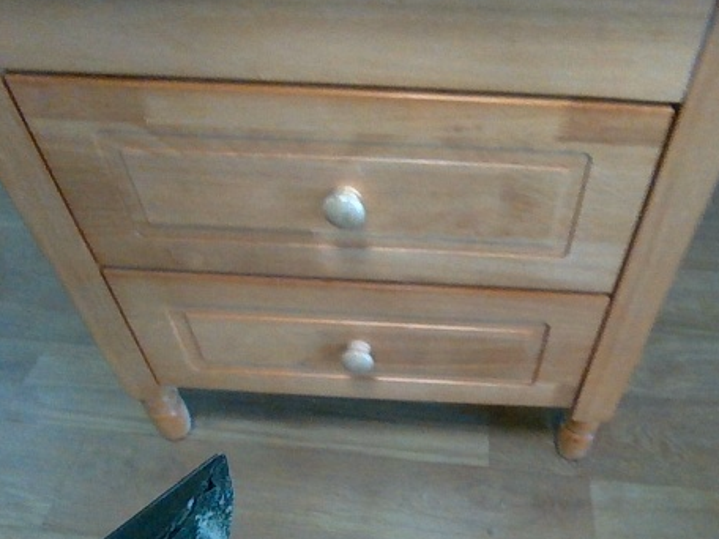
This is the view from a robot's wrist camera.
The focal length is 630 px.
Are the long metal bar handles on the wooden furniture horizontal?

The furniture doesn't have long bar handles; it has small round knobs.

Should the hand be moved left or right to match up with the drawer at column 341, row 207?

Left

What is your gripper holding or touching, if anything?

Nothing that can be seen.

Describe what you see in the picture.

A light wooden piece of furniture with closed drawers, round knobs and short turned legs stands on a wood-look floor, with a dark pointed object poking in at the bottom edge.

